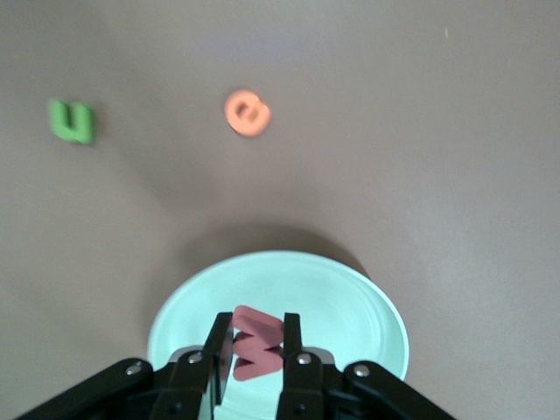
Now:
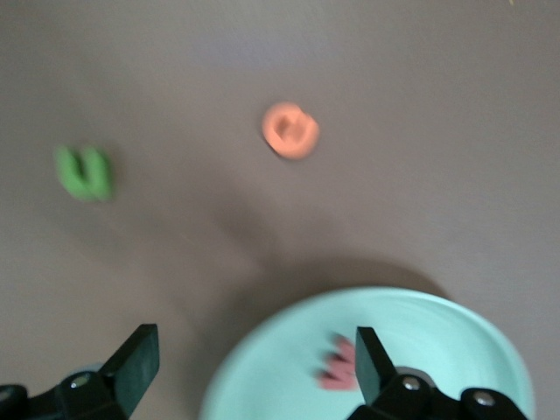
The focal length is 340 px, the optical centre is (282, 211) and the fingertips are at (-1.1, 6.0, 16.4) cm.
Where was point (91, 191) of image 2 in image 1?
[74, 135]
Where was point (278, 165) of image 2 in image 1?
[231, 139]
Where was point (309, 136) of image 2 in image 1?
[261, 119]
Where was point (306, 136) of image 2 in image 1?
[259, 119]
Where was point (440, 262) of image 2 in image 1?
[357, 237]
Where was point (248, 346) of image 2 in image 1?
[182, 294]
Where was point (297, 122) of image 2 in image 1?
[254, 107]
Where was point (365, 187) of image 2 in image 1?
[302, 168]
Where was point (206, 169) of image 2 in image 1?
[172, 134]
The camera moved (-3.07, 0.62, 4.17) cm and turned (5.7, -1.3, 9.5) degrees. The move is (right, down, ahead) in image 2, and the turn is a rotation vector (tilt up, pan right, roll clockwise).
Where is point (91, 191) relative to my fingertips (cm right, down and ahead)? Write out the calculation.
Match in image 1: (74, 135)
Lens distortion: small
Corrected for the turn = (74, 135) rotated by (-5.7, 1.3, -9.5) degrees = (80, 204)
Disparity in y = 204 - 191 = 13 px
Pixels from centre = 204 - 211 = -7 px
Depth = (focal length * move down - pixels from centre * move ahead) / disparity = (340 * 0.62 - (-7) * 4.17) / 13 = (210.8 - (-29.19)) / 13 = 239.99 / 13 = 18.5 cm
Right of the camera = (x - centre x) * depth / focal length = (91 - 282) * 18.5 / 340 = -10.4 cm
Down from the camera = (y - centre y) * depth / focal length = (191 - 211) * 18.5 / 340 = -1.1 cm
Offset = (right, down, depth) - fingertips = (-10.4, -1.1, 18.5) - (-1.1, 6.0, 16.4) = (-9.3, -7.1, 2.1) cm
If I closed now, would that point be between the fingertips? no
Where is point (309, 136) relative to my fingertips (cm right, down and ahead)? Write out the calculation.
Match in image 1: (261, 119)
Lens distortion: small
Corrected for the turn = (261, 119) rotated by (-5.7, 1.3, -9.5) degrees = (257, 158)
Disparity in x = 257 - 309 = -52 px
Pixels from centre = 257 - 282 = -25 px
Depth = (focal length * move right - pixels from centre * move ahead) / disparity = (340 * (-3.07) - (-25) * 4.17) / (-52) = (-1043.8 - (-104.25)) / (-52) = -939.55 / (-52) = 18.1 cm
Right of the camera = (x - centre x) * depth / focal length = (309 - 282) * 18.1 / 340 = 1.4 cm
Down from the camera = (y - centre y) * depth / focal length = (136 - 211) * 18.1 / 340 = -4.0 cm
Offset = (right, down, depth) - fingertips = (1.4, -4.0, 18.1) - (-1.1, 6.0, 16.4) = (2.5, -10.0, 1.7) cm
If I closed now, would that point be between the fingertips? no
